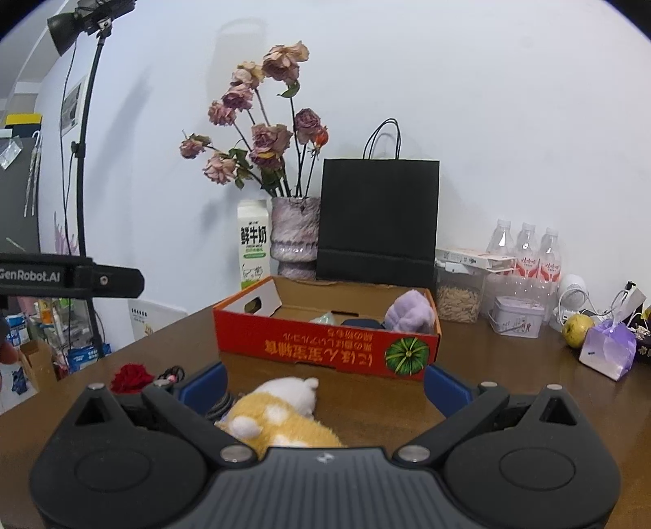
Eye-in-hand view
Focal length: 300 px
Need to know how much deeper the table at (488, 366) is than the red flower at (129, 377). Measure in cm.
11.0 centimeters
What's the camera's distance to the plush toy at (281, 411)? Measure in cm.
23.5 centimeters
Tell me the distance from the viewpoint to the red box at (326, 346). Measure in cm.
40.3 centimeters
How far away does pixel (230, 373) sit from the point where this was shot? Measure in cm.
39.4 centimeters
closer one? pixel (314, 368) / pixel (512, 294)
pixel (314, 368)
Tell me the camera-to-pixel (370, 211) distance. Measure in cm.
59.8 centimeters
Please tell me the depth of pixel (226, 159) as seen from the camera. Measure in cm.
58.0 centimeters
